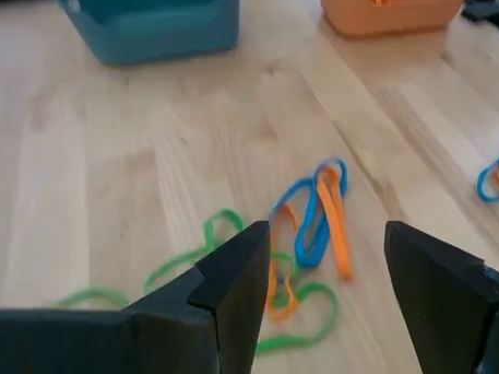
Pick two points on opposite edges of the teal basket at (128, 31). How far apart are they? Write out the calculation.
True size ≈ 13.8 cm
Opposite edges: (72, 22), (238, 22)
Apparent size = 238 - 72 = 166 px
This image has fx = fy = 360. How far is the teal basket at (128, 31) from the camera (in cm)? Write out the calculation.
Depth = focal length * true size / apparent size = 360 * 13.8 / 166 = 29.9 cm
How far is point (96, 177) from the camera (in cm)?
25.0
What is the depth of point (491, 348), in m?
0.060
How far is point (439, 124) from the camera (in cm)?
29.0
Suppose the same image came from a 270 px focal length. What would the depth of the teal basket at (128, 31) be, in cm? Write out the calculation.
Depth = focal length * true size / apparent size = 270 * 13.8 / 166 = 22.4 cm
